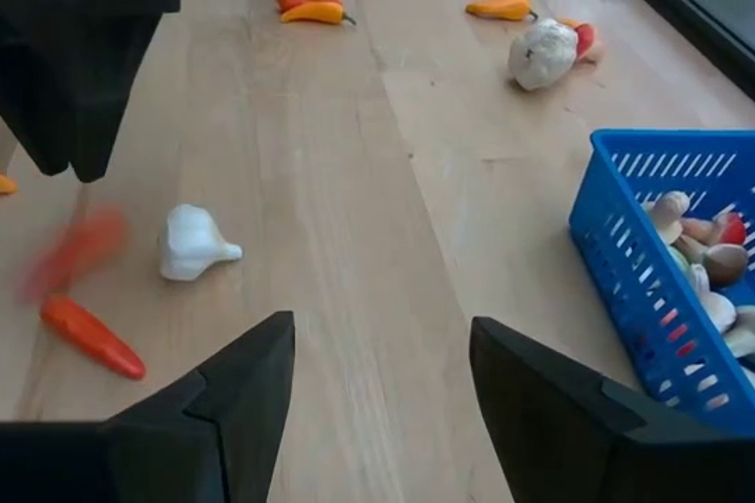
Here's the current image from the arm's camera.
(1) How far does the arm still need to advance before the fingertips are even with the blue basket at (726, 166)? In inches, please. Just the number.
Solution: 6.0
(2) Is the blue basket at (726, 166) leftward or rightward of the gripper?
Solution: right
